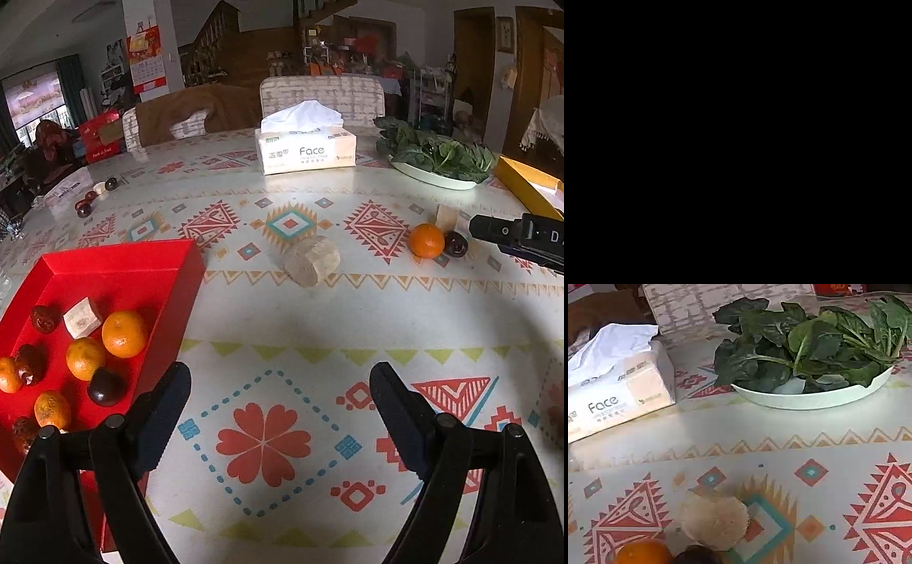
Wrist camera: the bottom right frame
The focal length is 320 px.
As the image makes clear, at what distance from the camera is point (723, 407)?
305 millimetres

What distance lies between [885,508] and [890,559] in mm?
33

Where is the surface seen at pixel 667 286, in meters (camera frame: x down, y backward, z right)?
(-0.360, -0.762, -0.167)

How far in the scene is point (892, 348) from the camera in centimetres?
25.4

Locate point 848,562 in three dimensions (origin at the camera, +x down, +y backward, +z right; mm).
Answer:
(68, -150, 59)

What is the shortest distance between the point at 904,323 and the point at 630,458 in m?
0.27

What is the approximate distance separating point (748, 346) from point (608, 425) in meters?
0.17

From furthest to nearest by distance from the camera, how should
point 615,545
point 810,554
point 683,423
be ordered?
point 683,423 → point 615,545 → point 810,554

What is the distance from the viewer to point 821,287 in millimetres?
1957

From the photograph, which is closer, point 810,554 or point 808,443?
point 810,554

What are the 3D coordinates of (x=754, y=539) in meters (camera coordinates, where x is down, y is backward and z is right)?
(0.066, -0.177, 0.009)

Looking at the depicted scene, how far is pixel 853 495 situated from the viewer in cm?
18.5

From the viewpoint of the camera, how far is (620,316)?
803 millimetres

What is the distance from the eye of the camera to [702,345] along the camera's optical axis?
0.47 meters

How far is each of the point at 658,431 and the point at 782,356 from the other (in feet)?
0.44

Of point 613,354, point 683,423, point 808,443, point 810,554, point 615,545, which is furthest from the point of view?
point 613,354

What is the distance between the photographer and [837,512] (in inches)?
7.01

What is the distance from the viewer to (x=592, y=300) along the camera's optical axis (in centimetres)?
78.2

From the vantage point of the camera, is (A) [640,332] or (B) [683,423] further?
(A) [640,332]

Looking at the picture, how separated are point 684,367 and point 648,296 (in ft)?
1.53

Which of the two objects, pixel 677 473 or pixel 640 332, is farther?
pixel 640 332

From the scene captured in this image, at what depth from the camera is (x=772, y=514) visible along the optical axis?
18.8cm

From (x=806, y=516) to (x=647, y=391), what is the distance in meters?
0.21
